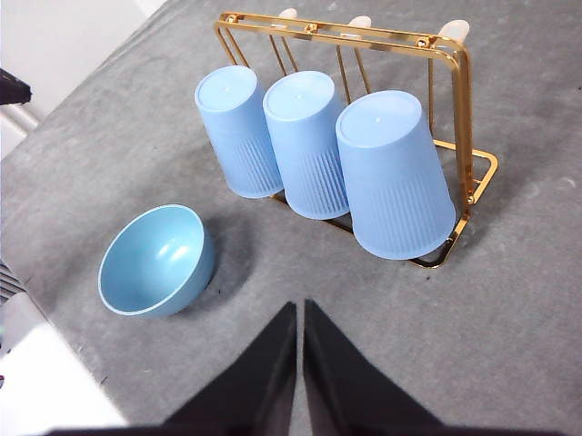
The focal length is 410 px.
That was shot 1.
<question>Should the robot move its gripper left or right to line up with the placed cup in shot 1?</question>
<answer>right</answer>
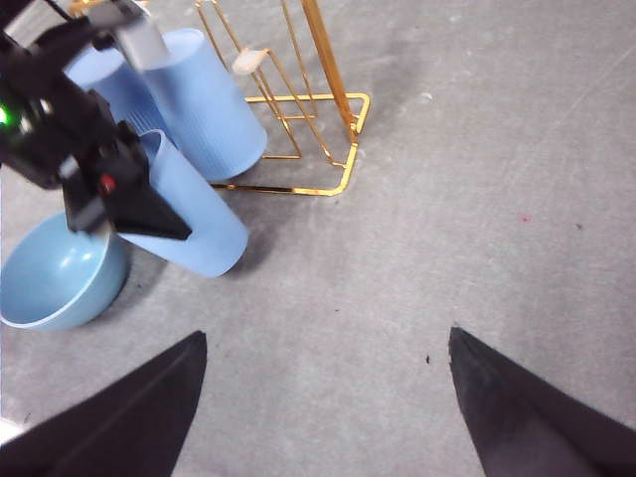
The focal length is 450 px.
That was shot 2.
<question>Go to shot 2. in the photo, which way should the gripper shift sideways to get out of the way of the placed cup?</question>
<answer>right</answer>
